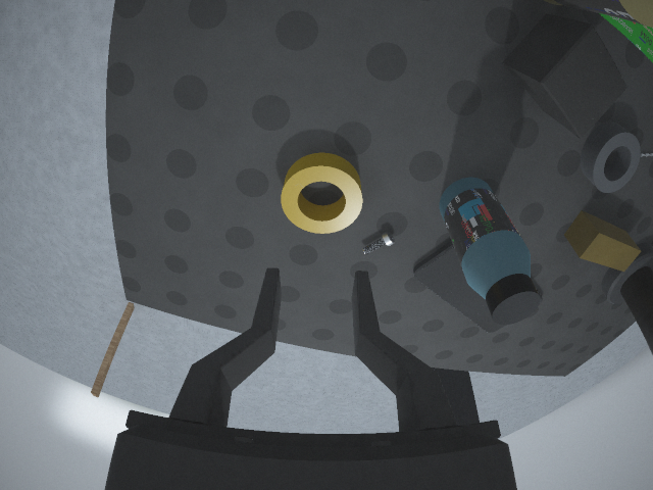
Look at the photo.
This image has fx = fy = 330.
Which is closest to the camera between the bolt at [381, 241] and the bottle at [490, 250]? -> the bottle
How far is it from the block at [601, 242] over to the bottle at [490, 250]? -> 15.5 centimeters
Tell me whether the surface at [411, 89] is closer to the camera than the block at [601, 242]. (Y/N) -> Y
